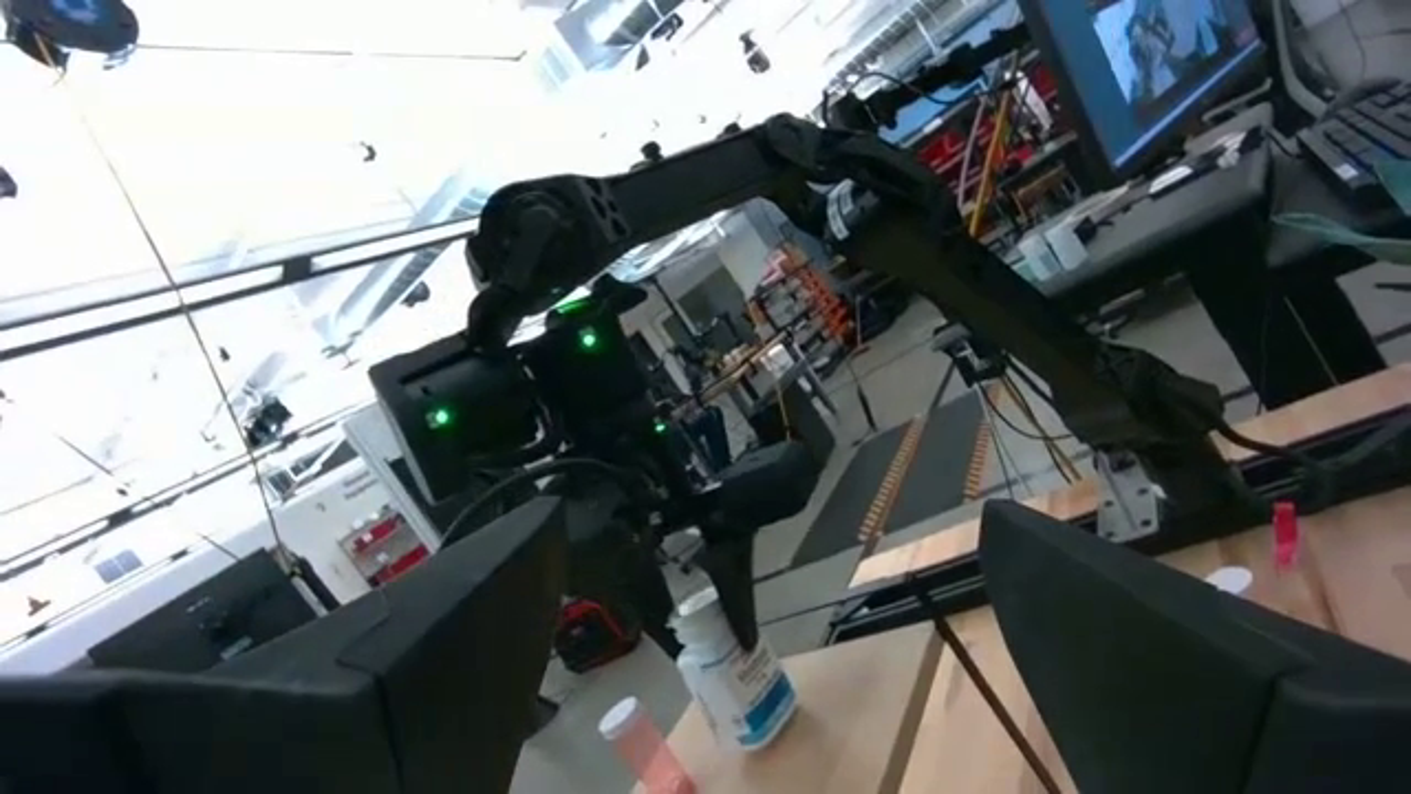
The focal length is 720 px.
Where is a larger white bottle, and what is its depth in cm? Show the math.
Position in the image: (737, 682)
Edge pixels: (690, 599), (770, 739)
Apparent size = sqrt((770 - 690)**2 + (739 - 599)**2) = 161 px
Real size ~ 8.9 cm
Depth = focal length * real size / apparent size = 720 * 8.9 / 161 = 39.8 cm
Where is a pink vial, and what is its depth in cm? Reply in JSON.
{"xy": [629, 728], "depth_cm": 40.1}
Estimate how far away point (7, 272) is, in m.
2.80
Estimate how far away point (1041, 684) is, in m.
0.09
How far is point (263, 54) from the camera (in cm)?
323.4
